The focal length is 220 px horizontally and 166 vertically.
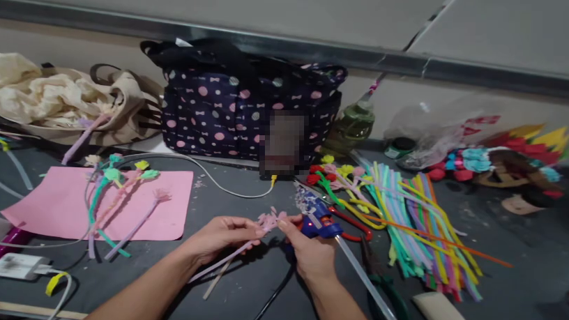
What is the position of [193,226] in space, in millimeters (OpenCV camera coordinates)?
(-167, 161, 362)

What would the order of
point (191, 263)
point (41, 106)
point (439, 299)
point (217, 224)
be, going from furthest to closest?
point (41, 106) → point (439, 299) → point (217, 224) → point (191, 263)

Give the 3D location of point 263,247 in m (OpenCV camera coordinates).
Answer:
(-0.035, 0.206, 0.358)

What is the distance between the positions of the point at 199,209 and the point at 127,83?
0.37 meters

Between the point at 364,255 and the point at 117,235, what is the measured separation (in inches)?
17.23

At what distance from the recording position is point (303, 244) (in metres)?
0.28

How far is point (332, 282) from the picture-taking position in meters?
0.27

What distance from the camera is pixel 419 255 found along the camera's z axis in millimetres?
396

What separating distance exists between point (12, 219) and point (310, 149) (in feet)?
1.90

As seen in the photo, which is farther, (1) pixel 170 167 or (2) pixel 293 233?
(1) pixel 170 167

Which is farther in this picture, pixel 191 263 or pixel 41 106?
pixel 41 106

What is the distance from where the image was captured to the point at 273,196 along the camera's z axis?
0.47m

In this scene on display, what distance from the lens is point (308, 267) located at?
0.27m

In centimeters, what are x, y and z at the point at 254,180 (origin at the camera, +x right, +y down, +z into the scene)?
(-6.8, 6.3, 49.2)

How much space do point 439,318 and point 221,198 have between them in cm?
43.0

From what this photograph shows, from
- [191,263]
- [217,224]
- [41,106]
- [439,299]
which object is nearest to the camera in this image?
[191,263]

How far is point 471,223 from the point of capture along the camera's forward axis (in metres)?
0.55

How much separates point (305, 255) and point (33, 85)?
675 millimetres

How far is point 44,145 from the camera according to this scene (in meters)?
0.46

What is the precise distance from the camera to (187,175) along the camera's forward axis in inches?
18.23

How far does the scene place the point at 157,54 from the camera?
42.0 cm

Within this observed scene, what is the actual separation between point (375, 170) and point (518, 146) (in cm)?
36.0

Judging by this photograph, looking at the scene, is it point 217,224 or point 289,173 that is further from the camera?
point 289,173
